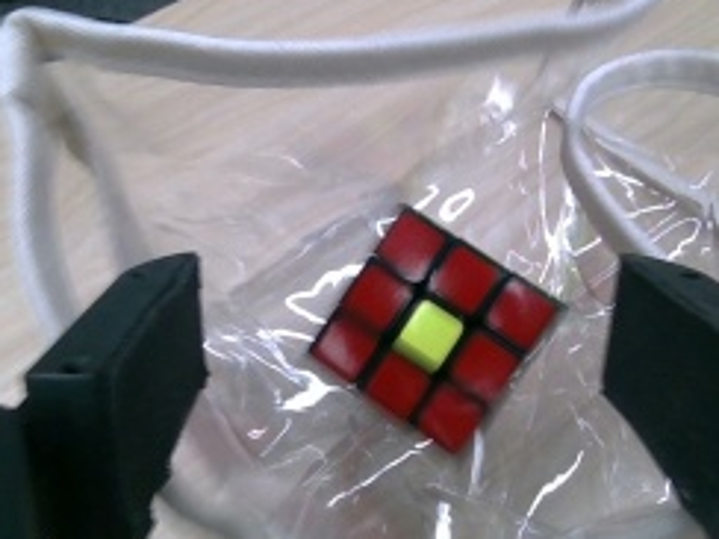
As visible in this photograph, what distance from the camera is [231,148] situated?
34.4 cm

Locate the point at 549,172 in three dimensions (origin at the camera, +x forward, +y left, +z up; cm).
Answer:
(32.4, -9.6, 4.9)

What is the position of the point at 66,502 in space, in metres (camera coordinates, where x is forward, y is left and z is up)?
(0.069, 0.032, -0.025)

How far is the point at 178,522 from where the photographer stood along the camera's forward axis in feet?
0.836

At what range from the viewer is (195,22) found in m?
0.394

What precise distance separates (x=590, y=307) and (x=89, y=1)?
1.384 metres

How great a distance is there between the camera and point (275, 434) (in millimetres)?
265

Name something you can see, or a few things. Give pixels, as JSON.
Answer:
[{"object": "clear plastic bag", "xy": [216, 178]}, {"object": "puzzle cube", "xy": [434, 331]}]

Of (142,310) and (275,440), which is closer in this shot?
(142,310)

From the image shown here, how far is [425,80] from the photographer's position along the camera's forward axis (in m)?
0.358

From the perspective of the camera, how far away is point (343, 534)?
0.250 m

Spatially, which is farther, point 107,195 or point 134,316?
point 107,195

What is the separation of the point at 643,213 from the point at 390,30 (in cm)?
18.2

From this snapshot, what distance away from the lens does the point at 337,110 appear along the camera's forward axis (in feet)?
1.163

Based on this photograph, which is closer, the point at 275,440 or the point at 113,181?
the point at 275,440

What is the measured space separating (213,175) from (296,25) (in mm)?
121

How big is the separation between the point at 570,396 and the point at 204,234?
0.186 meters

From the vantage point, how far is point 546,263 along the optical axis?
303 mm
